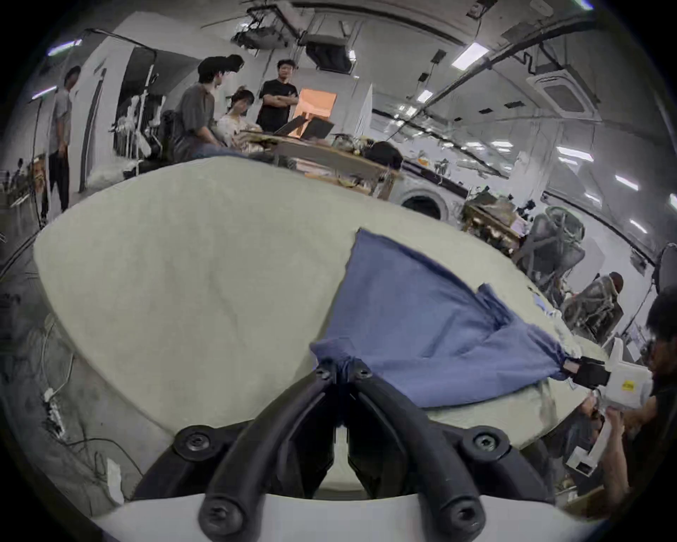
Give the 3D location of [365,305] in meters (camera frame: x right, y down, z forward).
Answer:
(0.038, 0.047, 0.279)

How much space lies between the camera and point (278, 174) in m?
0.84

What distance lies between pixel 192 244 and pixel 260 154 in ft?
5.03

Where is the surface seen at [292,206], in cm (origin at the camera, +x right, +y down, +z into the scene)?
(-12.5, -17.5, 51.2)

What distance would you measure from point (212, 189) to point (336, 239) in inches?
15.26

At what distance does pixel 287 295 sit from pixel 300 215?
0.28 meters

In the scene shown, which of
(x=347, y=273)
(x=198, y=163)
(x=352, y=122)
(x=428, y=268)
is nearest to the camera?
(x=347, y=273)

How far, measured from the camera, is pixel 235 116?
4.445ft

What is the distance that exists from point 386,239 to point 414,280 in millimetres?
141

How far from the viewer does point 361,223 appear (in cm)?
56.5

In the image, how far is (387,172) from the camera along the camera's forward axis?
1.14 meters

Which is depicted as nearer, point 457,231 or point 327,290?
point 327,290

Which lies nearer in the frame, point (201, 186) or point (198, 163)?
point (201, 186)

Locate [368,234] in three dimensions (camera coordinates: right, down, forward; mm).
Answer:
(71, -92, 479)

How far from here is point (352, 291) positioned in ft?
0.97

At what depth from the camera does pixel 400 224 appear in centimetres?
70.6

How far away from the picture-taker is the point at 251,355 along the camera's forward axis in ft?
0.58

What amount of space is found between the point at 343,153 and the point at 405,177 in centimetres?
50.0

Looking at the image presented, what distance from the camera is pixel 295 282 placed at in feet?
0.92

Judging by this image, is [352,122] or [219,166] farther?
[352,122]

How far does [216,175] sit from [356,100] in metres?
6.13

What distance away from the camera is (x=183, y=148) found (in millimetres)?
931

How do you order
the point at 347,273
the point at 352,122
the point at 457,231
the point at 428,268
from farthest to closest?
the point at 352,122
the point at 457,231
the point at 428,268
the point at 347,273
